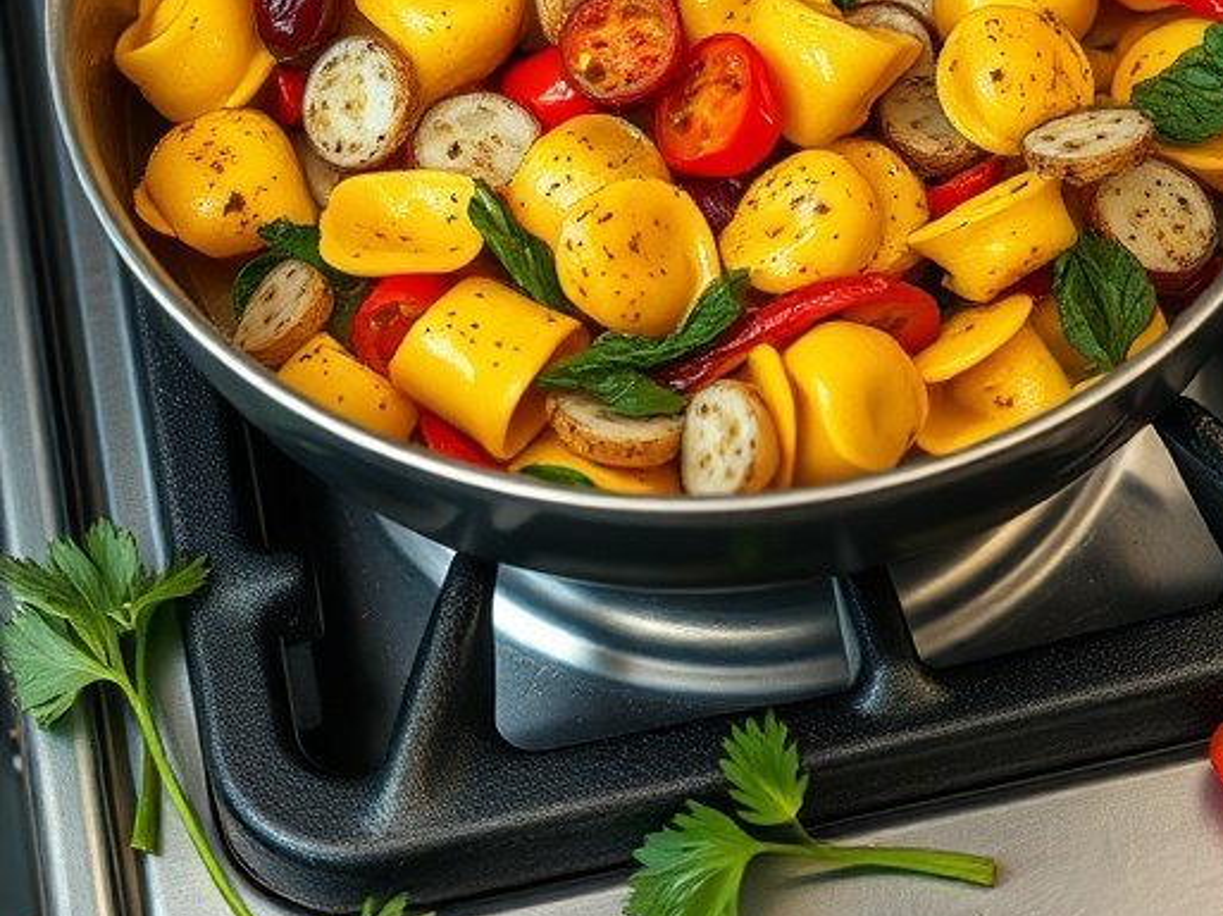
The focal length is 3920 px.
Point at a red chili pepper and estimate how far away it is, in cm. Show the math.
Location: (811, 308)
Edge pixels: (661, 375), (933, 296)
Size in the image = √((933 − 661)² + (375 − 296)²) = 283 px
Actual size ≈ 6.0 cm
Depth = focal length × actual size ÷ size in the image = 3920 × 6.0 ÷ 283 = 83.1 cm
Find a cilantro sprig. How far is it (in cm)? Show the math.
Location: (728, 850)
Edge pixels: (635, 879), (988, 859)
Size in the image = √((988 − 635)² + (879 − 859)²) = 354 px
Actual size ≈ 7.1 cm
Depth = focal length × actual size ÷ size in the image = 3920 × 7.1 ÷ 354 = 78.6 cm
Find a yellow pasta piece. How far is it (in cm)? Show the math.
Location: (485, 361)
Edge pixels: (404, 390), (580, 327)
Size in the image = √((580 − 404)² + (390 − 327)²) = 187 px
Actual size ≈ 3.9 cm
Depth = focal length × actual size ÷ size in the image = 3920 × 3.9 ÷ 187 = 81.8 cm
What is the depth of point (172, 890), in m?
0.809
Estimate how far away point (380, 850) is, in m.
0.789
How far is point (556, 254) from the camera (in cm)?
84.1
